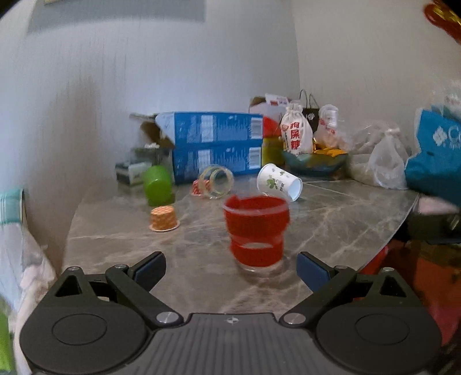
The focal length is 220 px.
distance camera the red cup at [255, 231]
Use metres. Looks like 0.194 metres.
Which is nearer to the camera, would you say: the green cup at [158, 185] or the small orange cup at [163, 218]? The small orange cup.
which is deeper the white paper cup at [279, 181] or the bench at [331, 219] The white paper cup is the more distant one.
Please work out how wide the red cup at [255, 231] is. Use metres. My estimate is 0.055 metres.
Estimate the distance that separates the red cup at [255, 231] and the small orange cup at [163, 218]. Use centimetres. About 17.2 centimetres, straight-line.
